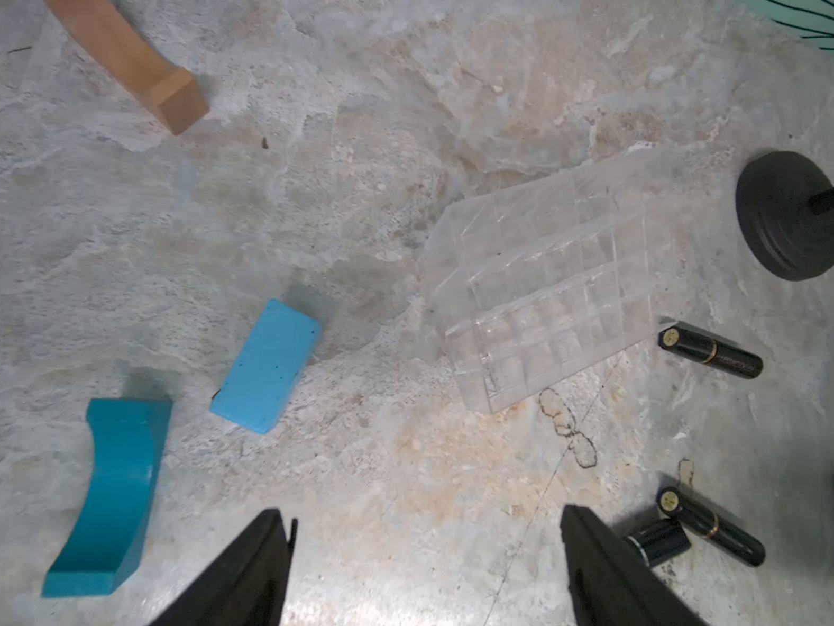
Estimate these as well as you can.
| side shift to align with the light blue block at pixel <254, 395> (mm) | left by 81 |
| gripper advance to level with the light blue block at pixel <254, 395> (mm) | 74 |
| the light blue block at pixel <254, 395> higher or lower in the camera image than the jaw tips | higher |
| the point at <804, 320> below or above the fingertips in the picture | above |
